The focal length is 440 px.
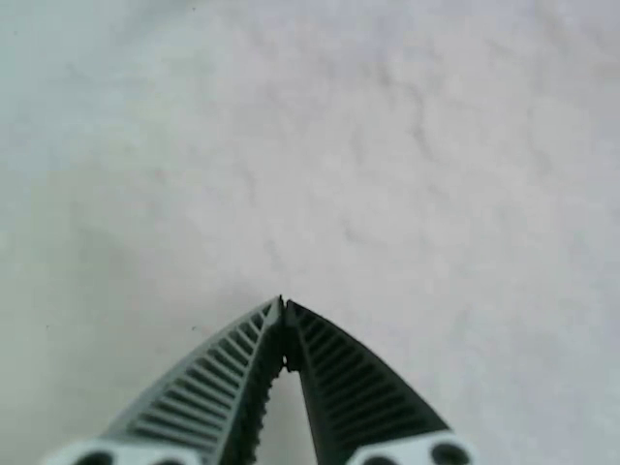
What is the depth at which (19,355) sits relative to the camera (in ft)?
0.52

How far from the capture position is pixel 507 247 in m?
0.13

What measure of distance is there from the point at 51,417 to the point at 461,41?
189 mm

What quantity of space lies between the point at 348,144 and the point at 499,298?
0.07m

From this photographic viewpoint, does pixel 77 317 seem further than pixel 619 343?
Yes

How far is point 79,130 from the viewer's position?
6.72 inches

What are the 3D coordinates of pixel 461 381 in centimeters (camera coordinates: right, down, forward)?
(4.4, 4.2, 12.7)

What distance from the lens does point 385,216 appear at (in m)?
0.14

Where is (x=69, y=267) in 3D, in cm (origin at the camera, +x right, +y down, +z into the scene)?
(-8.8, 1.2, 16.1)

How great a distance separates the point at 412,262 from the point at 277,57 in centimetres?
8.7

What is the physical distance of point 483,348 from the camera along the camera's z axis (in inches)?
5.02

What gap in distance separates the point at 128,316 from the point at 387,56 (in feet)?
0.41

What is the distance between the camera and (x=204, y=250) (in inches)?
5.95

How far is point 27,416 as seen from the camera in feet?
0.51

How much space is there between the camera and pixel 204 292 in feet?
0.49

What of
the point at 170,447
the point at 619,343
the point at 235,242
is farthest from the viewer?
the point at 235,242

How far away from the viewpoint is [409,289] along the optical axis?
134 millimetres

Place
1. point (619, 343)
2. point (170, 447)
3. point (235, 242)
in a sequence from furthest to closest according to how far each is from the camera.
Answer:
point (235, 242) > point (619, 343) > point (170, 447)

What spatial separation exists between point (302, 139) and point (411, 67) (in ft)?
0.14

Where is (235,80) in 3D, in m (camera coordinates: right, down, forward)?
(-0.027, -0.056, 0.160)

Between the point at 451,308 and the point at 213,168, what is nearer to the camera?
the point at 451,308

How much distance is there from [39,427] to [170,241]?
79 mm
